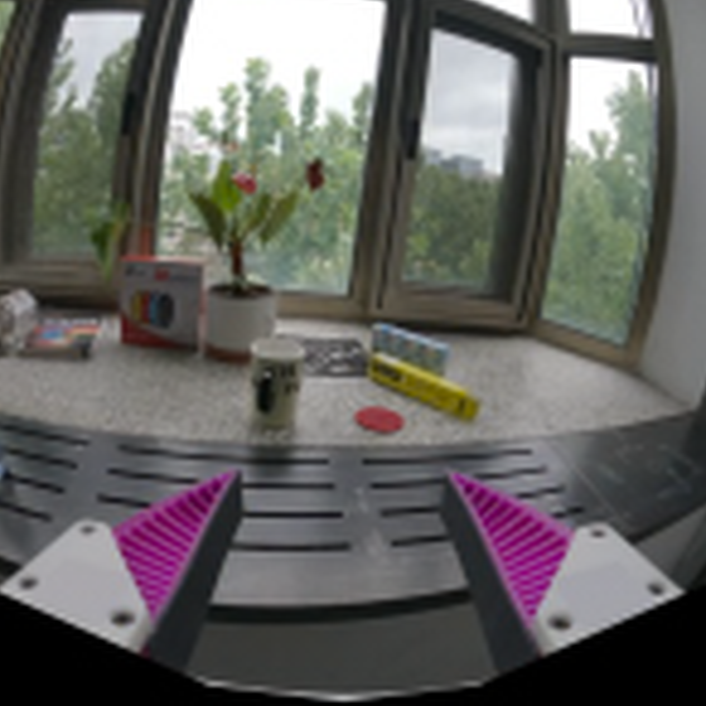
what depth is the flowering plant seen at (239, 302) at
Answer in a sentence.

The distance between the lens and the flowering plant seen at (239, 302) is 87.7 cm.

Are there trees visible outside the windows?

Yes, green trees can be seen outside.

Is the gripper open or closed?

The gripper is open.

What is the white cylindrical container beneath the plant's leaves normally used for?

It is a pot used for holding soil and growing a plant.

Which has the lower depth value, the sill seen at (529, 369) or the spot at pixel (485, 476)? Answer in a sentence.

Between the spot at pixel (485, 476) and the sill seen at (529, 369), the nearer to the camera turns out to be the spot at pixel (485, 476).

